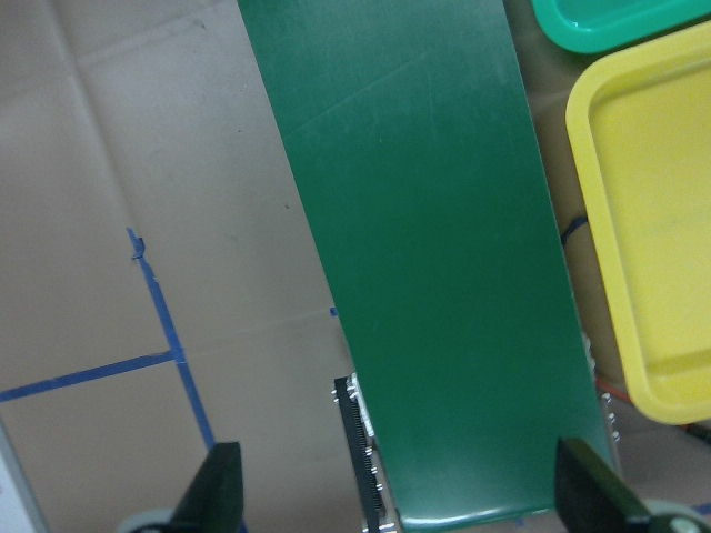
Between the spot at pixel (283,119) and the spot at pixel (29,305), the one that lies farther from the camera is the spot at pixel (29,305).
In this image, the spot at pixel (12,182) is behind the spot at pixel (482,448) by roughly 7.8cm.
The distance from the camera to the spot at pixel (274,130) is 39.3cm.
